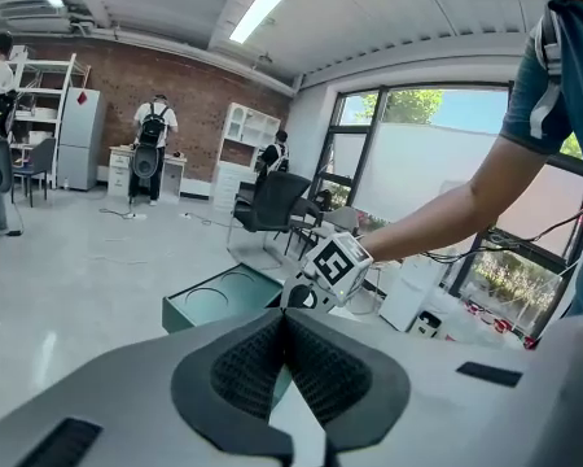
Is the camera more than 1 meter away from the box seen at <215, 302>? no
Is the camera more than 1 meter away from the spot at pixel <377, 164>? yes
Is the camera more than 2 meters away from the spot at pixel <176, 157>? yes
